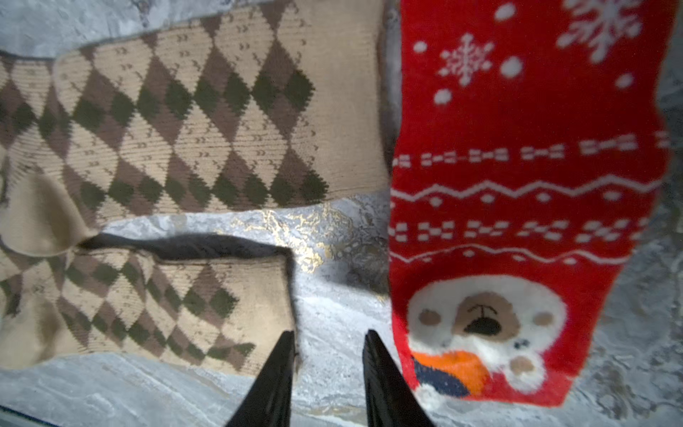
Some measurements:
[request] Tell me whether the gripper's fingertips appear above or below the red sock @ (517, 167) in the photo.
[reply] Below.
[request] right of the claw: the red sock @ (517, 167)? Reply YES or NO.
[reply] YES.
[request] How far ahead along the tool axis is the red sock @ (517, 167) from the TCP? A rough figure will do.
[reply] 0.02m.
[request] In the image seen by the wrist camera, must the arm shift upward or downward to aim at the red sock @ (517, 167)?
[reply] Up.
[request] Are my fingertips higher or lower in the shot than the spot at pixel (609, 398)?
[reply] Higher.
